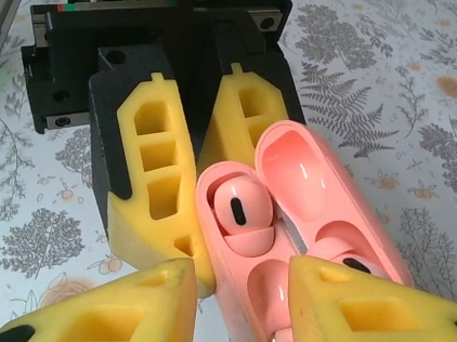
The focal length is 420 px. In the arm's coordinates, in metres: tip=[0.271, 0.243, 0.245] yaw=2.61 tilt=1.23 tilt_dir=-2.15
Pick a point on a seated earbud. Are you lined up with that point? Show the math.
Seated earbud: pixel (240, 207)
Spot straight below the gripper: (238, 293)
Error right in the image ≈ 0.001 m
Error up in the image ≈ 0.019 m
Image right, in the arm's axes = (cos(yaw), sin(yaw)) = (cos(2.61), sin(2.61)) = (-0.862, 0.507)
Image up, in the arm's axes = (-sin(yaw), cos(yaw)) = (-0.507, -0.862)
Move = error right × image right + error up × image up = 0.001 × (-0.862, 0.507) + 0.019 × (-0.507, -0.862) = (-0.010, -0.016) m
New position = tip + move = (0.271, 0.243) + (-0.010, -0.016) = (0.261, 0.227) m
Distance to move = √((-0.010)² + (-0.016)²) = 0.019 m
Lined up (within 0.02 m)? 0.019 < 0.02, so yes
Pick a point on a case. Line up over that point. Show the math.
Case: pixel (305, 171)
Spot straight below the gripper: (238, 293)
Error right in the image ≈ 0.018 m
Error up in the image ≈ 0.029 m
Image right, in the arm's axes = (cos(yaw), sin(yaw)) = (cos(2.61), sin(2.61)) = (-0.862, 0.507)
Image up, in the arm's axes = (-sin(yaw), cos(yaw)) = (-0.507, -0.862)
Move = error right × image right + error up × image up = 0.018 × (-0.862, 0.507) + 0.029 × (-0.507, -0.862) = (-0.030, -0.016) m
New position = tip + move = (0.271, 0.243) + (-0.030, -0.016) = (0.241, 0.227) m
Distance to move = √((-0.030)² + (-0.016)²) = 0.034 m
Lined up already (within 0.02 m)? 0.034 ≥ 0.02, so no
